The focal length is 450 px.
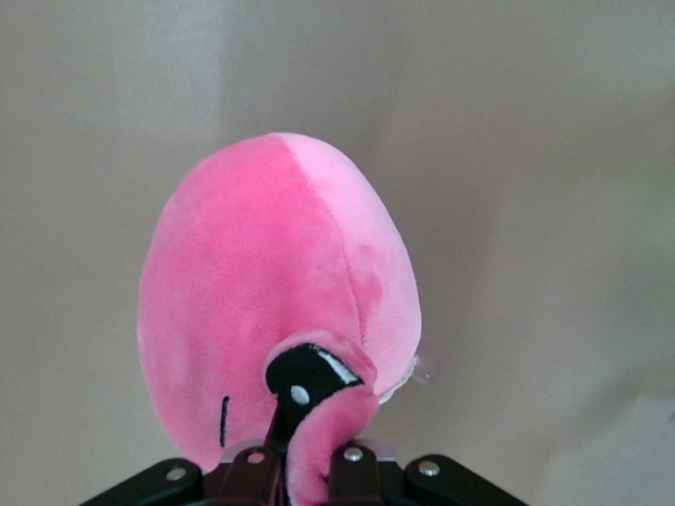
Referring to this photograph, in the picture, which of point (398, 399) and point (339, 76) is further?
point (398, 399)

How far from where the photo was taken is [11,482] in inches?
18.61

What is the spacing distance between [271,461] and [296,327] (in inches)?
1.81

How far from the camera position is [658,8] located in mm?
451

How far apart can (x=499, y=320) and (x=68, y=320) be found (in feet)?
1.51

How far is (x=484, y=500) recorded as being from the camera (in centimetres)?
9.6

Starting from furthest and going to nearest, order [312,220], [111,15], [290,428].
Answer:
[111,15]
[312,220]
[290,428]

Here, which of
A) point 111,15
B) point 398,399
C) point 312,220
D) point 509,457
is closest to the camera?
point 312,220

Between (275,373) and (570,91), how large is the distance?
1.502ft

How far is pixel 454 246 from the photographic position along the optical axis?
48.6cm

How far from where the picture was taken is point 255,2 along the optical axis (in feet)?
1.27

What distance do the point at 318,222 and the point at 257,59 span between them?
0.959 feet

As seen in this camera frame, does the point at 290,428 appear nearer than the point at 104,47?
Yes

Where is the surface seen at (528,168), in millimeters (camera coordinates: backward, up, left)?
(-476, 91, -204)

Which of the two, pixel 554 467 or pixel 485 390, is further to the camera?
pixel 554 467

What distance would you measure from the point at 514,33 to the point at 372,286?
0.38m

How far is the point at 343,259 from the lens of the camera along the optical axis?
16.3cm

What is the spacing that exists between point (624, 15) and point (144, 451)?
2.228 feet

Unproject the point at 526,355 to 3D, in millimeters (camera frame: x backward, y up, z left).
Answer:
(-547, -126, -232)

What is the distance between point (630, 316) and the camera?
1.834 feet

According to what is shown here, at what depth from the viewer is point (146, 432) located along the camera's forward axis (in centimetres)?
48.5

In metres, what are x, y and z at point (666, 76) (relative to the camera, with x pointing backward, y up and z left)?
(-0.474, 0.190, -0.353)

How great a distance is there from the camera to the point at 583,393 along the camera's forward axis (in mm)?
582
